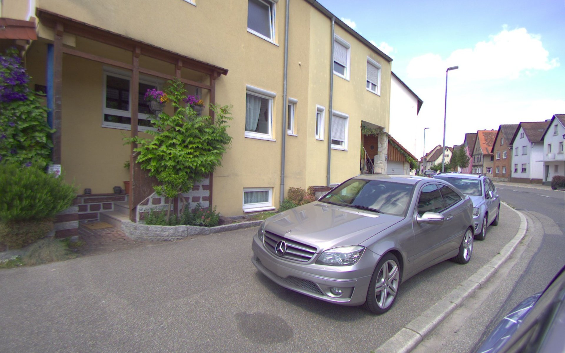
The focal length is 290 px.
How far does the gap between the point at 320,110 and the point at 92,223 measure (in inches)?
301

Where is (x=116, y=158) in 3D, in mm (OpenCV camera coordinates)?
(-3777, -325, 6795)

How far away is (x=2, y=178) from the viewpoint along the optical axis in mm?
3695

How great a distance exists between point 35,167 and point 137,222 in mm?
1799

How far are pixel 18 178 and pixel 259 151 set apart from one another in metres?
5.35

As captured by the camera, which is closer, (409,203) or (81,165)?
(409,203)

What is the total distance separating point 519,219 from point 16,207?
13.0 m

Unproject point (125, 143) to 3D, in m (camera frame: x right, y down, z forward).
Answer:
(-2.98, -0.55, 5.68)

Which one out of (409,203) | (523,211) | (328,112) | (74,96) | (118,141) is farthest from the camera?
(523,211)

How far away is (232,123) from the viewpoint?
7.50 m

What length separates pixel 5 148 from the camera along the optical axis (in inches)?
168

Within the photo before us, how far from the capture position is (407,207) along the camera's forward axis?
3.69 meters

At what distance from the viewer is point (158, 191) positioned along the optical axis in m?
5.86

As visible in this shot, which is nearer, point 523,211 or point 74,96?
point 74,96

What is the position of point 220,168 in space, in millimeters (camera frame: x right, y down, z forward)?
(-1441, -118, 7256)

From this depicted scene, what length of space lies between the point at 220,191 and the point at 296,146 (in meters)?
3.21

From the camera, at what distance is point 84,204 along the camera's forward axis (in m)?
6.22

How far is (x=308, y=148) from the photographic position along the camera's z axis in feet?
32.5

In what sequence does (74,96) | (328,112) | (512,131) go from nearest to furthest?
(74,96), (328,112), (512,131)

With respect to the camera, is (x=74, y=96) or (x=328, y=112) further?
(x=328, y=112)

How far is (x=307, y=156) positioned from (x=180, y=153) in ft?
16.2

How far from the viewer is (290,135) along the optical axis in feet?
30.1

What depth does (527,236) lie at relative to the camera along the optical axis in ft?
23.7
